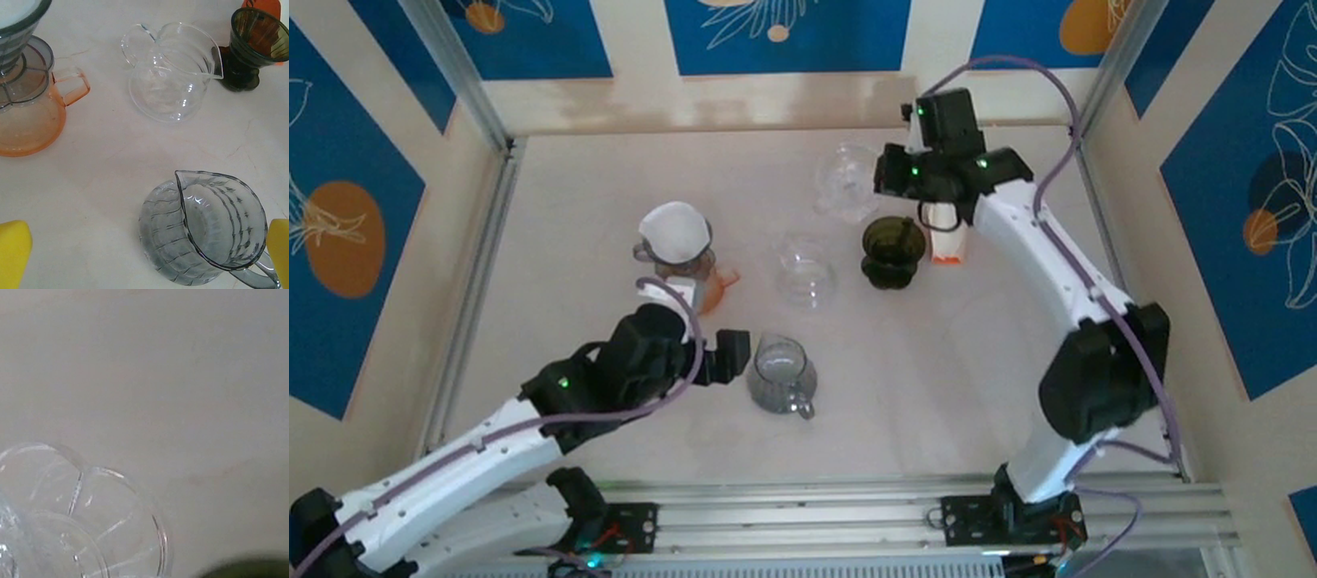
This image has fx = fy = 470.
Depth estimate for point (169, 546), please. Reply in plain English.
Point (169, 546) is at a depth of 0.322 m.
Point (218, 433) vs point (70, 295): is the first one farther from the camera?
No
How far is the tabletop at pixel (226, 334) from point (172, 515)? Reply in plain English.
The distance of the tabletop at pixel (226, 334) from point (172, 515) is about 0.139 m.
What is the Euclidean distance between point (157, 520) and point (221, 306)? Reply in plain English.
Point (157, 520) and point (221, 306) are 0.168 m apart.
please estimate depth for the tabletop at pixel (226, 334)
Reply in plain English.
From the lens, the tabletop at pixel (226, 334) is about 0.364 m away.
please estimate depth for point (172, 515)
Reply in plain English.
Relative to the camera, point (172, 515) sits at a depth of 0.330 m.
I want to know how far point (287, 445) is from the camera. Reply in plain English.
In camera coordinates, point (287, 445) has a depth of 0.326 m.
